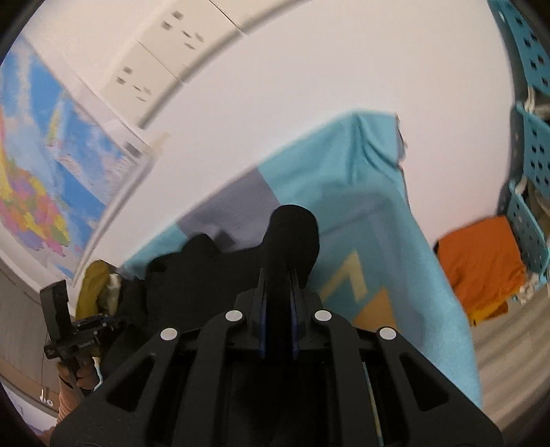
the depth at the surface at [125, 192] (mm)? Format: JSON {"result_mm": 286}
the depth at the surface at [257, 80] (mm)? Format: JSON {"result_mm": 192}
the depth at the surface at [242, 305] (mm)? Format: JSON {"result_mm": 91}
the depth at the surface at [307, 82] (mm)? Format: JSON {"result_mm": 195}
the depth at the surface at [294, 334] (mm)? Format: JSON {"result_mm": 73}
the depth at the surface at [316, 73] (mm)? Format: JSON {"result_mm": 187}
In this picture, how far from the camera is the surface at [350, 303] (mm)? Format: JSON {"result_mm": 138}
